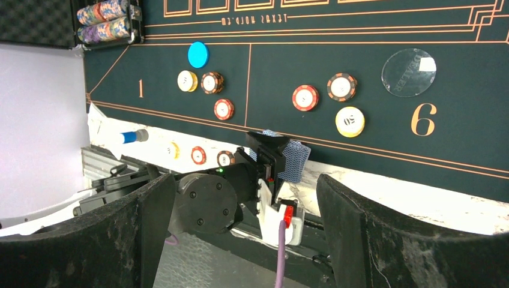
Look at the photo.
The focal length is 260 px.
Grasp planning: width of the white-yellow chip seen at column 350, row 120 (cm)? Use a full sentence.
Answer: A gripper closing on the white-yellow chip seen at column 350, row 120 needs an opening of about 4.0cm.
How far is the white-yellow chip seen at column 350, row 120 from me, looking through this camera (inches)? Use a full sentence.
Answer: Relative to the camera, the white-yellow chip seen at column 350, row 120 sits at a depth of 15.0in.
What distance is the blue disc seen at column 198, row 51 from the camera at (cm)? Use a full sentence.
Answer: The blue disc seen at column 198, row 51 sits 51.5cm from the camera.
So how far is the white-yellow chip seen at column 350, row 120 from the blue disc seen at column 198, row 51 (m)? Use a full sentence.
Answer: In the real scene, the white-yellow chip seen at column 350, row 120 and the blue disc seen at column 198, row 51 are separated by 0.322m, point to point.
